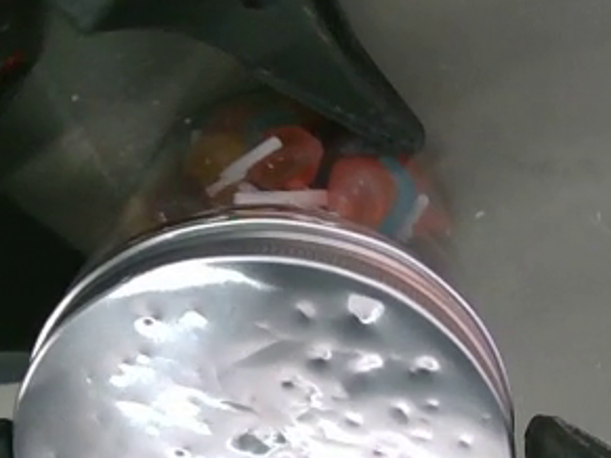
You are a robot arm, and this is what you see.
- viewer distance to the surface at (192, 299): 0.124 meters
- the surface at (563, 246) z distance from camera: 0.224 meters
- depth at the surface at (435, 116): 0.212 meters
